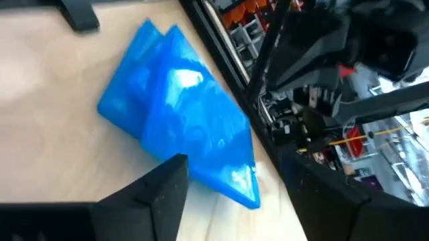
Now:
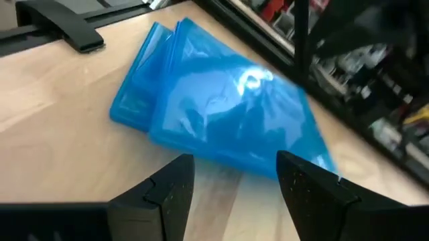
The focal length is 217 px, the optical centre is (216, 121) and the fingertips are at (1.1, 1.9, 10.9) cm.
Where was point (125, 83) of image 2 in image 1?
[114, 78]
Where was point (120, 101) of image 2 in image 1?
[108, 96]
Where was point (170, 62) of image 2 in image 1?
[161, 70]
